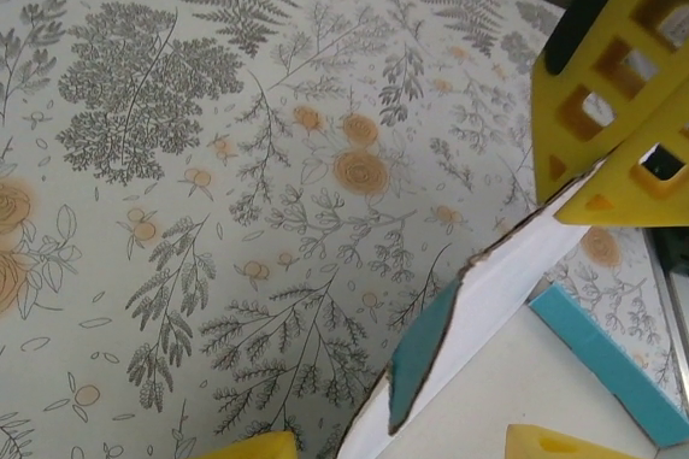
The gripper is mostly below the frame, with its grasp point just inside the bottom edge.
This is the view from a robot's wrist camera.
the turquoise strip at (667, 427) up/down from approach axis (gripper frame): 14.0 cm down.
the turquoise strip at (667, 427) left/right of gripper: Right.
